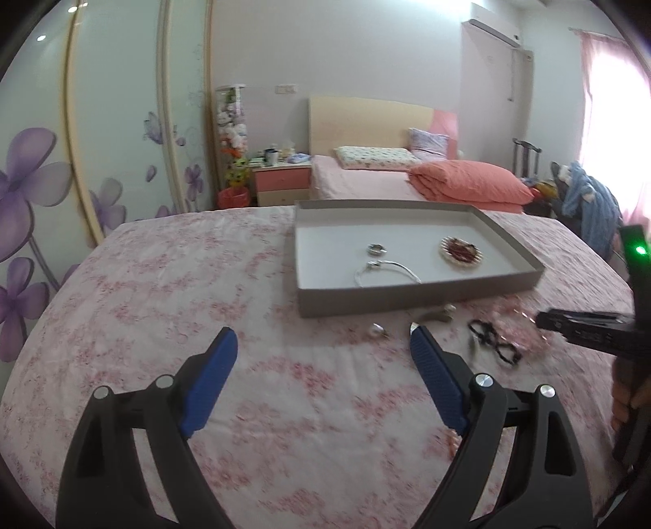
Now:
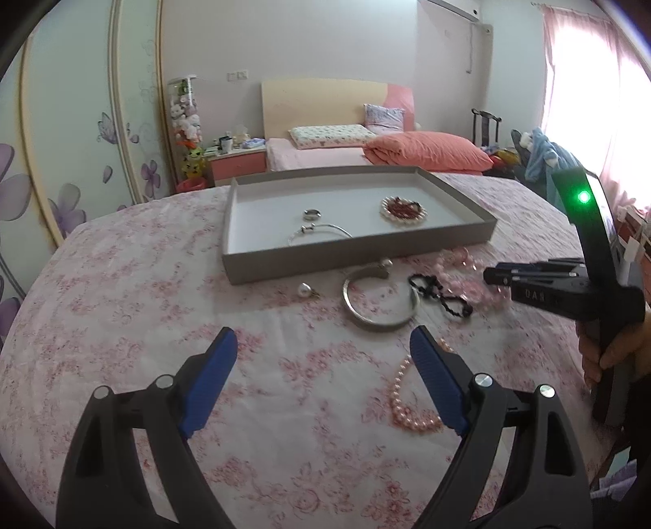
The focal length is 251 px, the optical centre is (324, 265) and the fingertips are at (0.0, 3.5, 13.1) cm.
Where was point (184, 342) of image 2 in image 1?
[251, 372]
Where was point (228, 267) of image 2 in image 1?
[302, 301]
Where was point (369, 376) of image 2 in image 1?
[432, 416]
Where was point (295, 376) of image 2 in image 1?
[366, 414]
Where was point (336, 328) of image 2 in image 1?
[404, 369]
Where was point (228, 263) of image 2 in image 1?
[303, 297]
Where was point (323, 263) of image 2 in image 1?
[392, 304]
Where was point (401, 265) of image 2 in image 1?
[461, 310]
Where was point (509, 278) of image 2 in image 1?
[563, 321]
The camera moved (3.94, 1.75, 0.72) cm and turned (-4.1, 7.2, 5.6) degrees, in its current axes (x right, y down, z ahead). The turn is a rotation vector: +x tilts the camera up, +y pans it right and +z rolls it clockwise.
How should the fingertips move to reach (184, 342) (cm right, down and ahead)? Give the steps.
Same point in image 1: (251, 372)
Lens distortion: too large to triangulate
Estimated depth ≈ 17.1 cm
Right of the camera ≈ -11.3 cm
Down from the camera ≈ 6.2 cm
Offset = (right, down, depth) − fingertips = (-11.3, 6.2, 17.1) − (0.0, 3.5, 13.1) = (-11.3, 2.7, 4.0) cm
Would closing now pinch that exact spot? no
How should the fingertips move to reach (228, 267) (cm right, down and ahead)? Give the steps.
Same point in image 1: (302, 301)
Lens distortion: too large to triangulate
Estimated depth ≈ 20.8 cm
Right of the camera ≈ -8.4 cm
Down from the camera ≈ 0.1 cm
Offset = (right, down, depth) − fingertips = (-8.4, 0.1, 20.8) − (0.0, 3.5, 13.1) = (-8.4, -3.4, 7.7) cm
Would closing now pinch that exact spot? no
